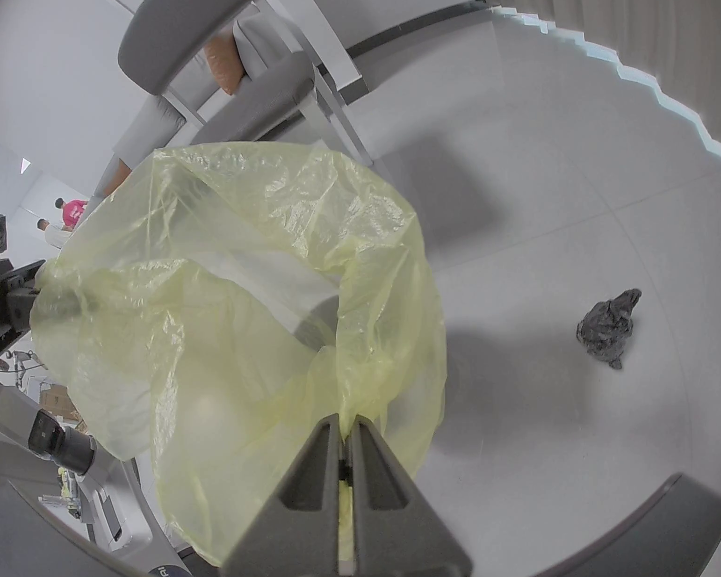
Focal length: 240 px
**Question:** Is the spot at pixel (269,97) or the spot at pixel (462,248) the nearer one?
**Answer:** spot at pixel (269,97)

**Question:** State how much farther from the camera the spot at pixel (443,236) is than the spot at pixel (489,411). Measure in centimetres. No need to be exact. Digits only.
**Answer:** 17

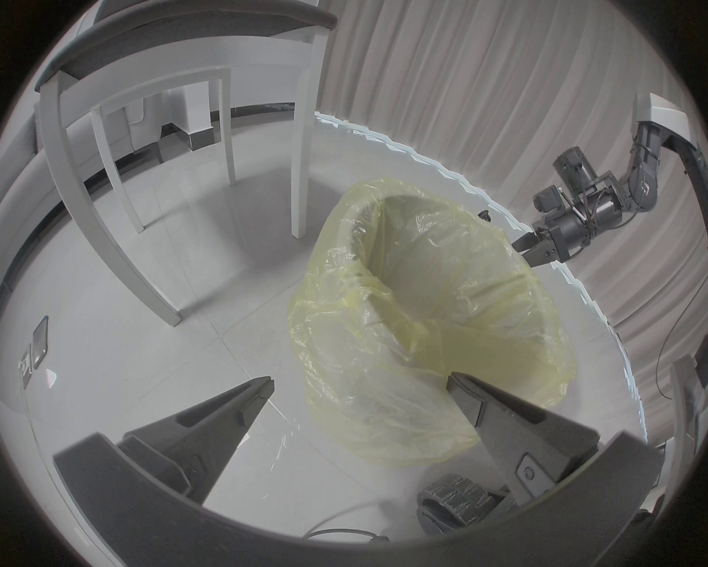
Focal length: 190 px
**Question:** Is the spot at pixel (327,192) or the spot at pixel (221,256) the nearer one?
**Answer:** spot at pixel (221,256)

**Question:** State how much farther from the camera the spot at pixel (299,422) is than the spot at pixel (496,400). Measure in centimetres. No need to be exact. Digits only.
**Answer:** 19

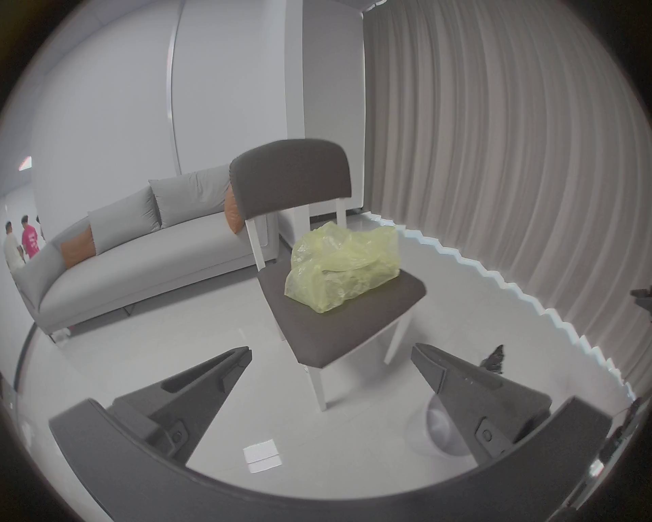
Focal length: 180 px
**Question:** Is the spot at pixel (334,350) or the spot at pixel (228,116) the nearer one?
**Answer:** spot at pixel (334,350)

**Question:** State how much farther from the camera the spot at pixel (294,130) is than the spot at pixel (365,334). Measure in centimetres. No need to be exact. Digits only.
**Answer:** 57

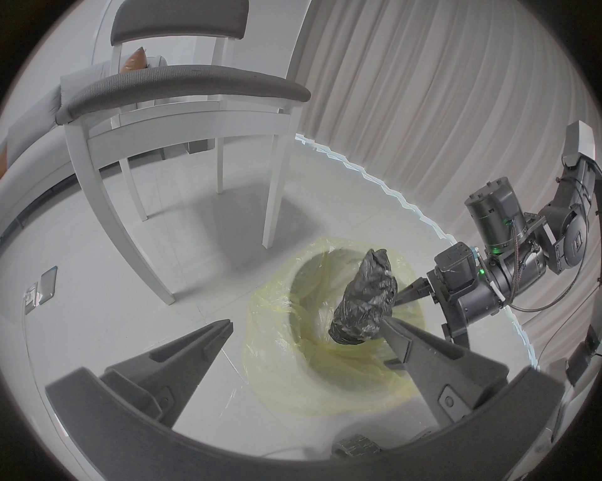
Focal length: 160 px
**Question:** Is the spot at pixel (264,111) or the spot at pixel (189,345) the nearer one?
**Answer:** spot at pixel (189,345)

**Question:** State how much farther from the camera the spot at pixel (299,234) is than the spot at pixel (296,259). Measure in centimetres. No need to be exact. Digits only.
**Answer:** 38

